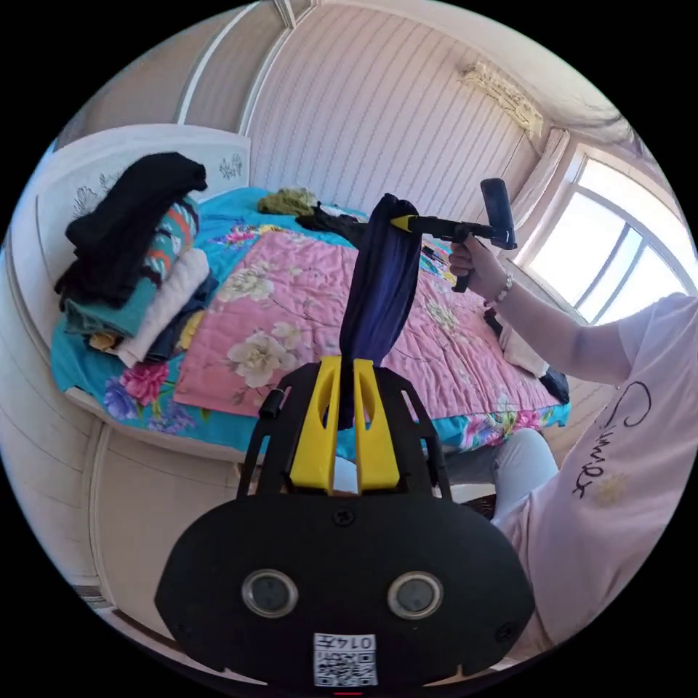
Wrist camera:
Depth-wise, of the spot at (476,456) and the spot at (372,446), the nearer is the spot at (372,446).
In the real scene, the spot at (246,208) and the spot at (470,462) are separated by 1902 millimeters, point to point.
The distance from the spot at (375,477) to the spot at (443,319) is 930 millimeters.
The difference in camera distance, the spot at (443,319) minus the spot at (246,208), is -193 millimeters.
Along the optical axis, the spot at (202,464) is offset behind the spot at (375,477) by 646 millimeters.
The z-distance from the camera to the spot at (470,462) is 675 millimeters.
